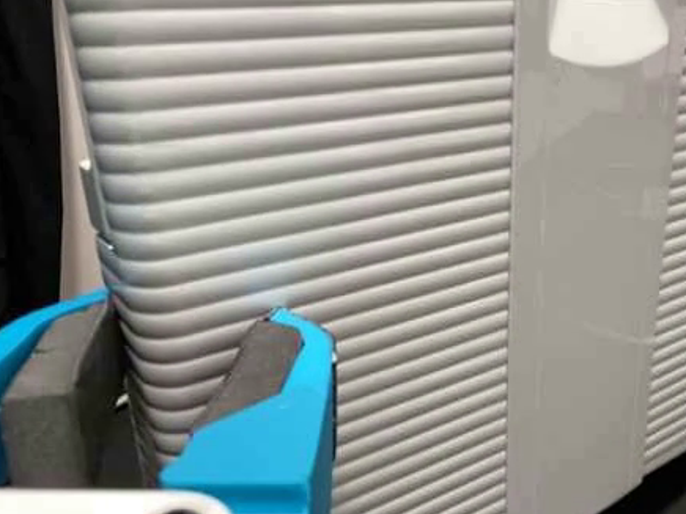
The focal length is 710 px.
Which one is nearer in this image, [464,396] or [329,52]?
[329,52]

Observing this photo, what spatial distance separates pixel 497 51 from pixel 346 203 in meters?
0.051

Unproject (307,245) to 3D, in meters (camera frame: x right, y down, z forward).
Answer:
(-0.007, -0.002, 0.150)

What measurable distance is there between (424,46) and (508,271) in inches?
2.50

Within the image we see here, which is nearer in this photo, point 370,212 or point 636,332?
point 370,212

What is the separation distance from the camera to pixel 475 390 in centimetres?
18.8

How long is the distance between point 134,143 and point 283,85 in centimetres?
3.0

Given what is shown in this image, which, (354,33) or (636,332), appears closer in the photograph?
(354,33)

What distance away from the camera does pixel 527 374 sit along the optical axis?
19.9 cm

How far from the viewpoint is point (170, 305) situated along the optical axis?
5.42 inches

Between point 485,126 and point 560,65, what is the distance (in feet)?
0.087

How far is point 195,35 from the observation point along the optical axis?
0.127 m

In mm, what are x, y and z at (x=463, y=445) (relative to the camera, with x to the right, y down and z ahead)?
(33, 52, 192)

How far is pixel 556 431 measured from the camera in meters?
0.212

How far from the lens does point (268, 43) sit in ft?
0.440

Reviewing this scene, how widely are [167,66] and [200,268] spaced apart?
0.123ft

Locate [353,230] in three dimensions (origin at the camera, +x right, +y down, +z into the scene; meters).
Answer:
(0.002, -0.006, 0.154)

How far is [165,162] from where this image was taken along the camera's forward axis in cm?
13.0

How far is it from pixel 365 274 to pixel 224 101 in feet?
0.164

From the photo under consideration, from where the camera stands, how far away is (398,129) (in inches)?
6.03

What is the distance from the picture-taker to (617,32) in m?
0.178
